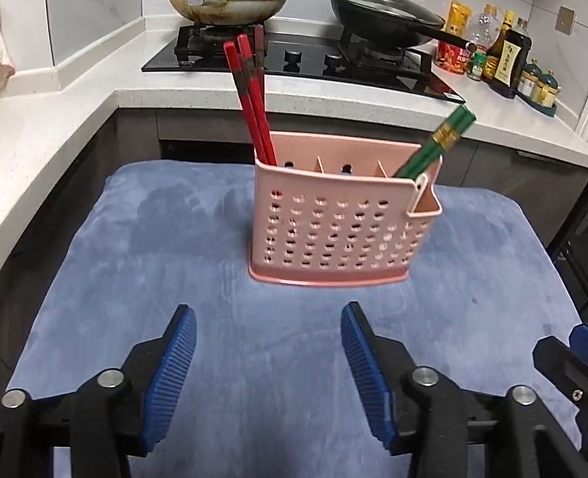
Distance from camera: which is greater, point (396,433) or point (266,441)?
point (266,441)

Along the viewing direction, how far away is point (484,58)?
approx. 0.935 m

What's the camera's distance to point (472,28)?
approx. 0.990 m

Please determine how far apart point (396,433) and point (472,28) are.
approx. 1.385 m

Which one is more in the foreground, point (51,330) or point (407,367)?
point (407,367)

